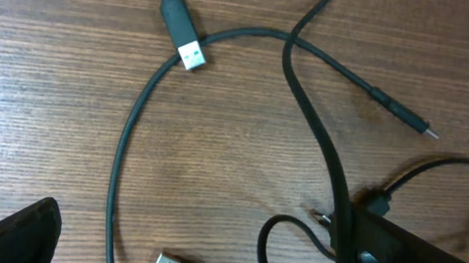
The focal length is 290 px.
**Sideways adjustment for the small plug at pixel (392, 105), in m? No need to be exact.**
right 0.12 m

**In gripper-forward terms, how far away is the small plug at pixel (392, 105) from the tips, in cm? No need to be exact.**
9 cm

